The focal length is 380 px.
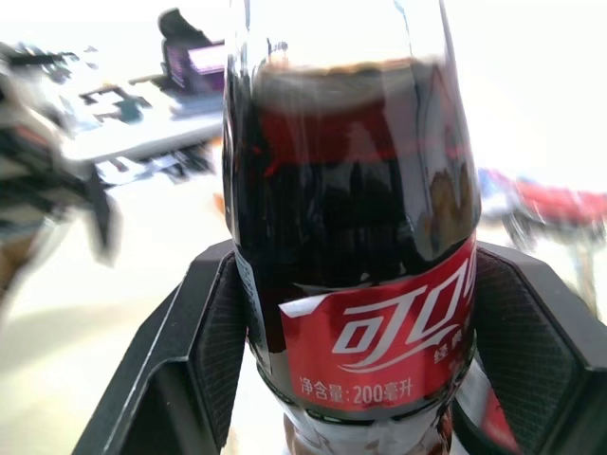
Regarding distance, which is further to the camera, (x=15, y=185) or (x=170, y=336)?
(x=15, y=185)

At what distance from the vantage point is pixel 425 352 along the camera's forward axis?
0.07m

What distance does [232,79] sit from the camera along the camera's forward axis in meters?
0.06

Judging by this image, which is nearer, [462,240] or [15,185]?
[462,240]

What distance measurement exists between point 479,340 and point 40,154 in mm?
228

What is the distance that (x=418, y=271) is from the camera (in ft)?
0.20

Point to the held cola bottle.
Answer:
(353, 238)

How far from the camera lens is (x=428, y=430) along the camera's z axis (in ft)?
0.27

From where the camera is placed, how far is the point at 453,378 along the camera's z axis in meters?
0.07

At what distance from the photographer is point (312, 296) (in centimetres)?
6.3

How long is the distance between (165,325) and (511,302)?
2.49 inches

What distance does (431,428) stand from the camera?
82 mm

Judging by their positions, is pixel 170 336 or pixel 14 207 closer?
pixel 170 336

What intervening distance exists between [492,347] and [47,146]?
0.764 ft

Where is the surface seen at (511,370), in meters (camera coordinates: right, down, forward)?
(0.040, 0.027, 0.070)

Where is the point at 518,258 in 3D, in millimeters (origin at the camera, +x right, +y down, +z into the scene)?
(43, 6, 74)

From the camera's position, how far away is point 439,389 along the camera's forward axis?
0.231 feet
